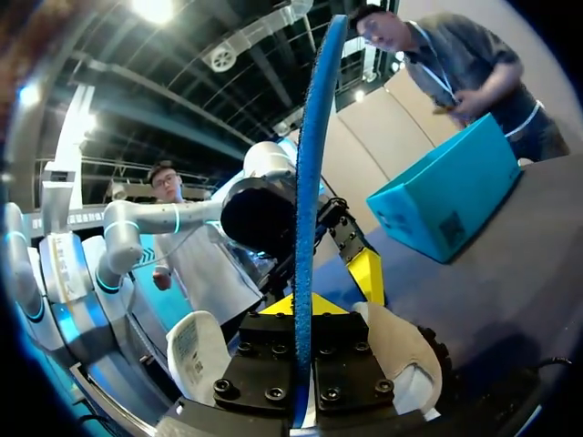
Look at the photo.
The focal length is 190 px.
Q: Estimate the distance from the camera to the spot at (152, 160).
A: That's 3.85 meters.
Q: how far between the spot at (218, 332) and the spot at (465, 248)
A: Close to 0.34 meters.
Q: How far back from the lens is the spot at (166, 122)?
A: Roughly 3.24 meters from the viewpoint.
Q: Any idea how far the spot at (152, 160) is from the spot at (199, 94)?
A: Close to 2.24 meters.
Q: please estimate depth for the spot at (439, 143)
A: 1.80 meters.
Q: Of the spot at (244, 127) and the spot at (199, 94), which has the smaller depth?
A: Should be the spot at (199, 94).
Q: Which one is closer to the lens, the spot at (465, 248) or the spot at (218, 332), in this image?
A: The spot at (218, 332).
